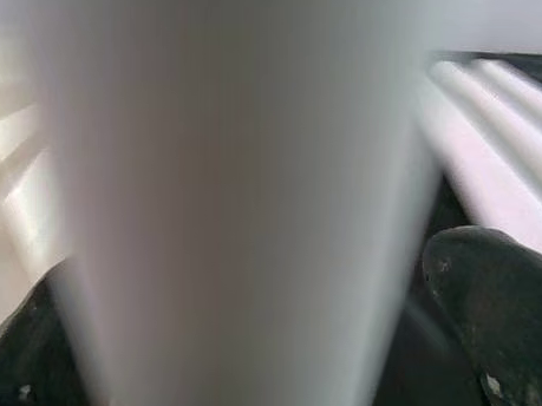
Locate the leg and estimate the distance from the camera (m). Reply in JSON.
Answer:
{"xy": [232, 203], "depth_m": 0.051}

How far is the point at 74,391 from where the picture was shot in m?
0.07

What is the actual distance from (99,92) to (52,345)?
0.127ft

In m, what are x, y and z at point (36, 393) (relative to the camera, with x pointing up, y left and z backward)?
(-0.026, 0.031, -0.062)

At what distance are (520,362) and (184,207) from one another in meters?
0.05

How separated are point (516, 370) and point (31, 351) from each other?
6.9cm

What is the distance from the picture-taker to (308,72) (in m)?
0.05

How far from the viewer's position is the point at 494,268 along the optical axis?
7.8 cm

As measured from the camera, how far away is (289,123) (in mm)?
48

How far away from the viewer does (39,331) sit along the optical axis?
0.217ft

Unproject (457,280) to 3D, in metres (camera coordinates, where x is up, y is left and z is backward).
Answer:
(-0.014, -0.033, -0.086)

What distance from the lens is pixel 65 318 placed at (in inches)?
2.70

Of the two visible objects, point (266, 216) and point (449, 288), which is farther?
point (449, 288)

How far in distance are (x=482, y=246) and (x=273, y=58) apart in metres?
0.06

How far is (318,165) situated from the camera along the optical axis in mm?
52

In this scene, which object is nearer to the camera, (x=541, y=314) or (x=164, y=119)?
(x=164, y=119)

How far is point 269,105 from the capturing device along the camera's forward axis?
0.153 feet
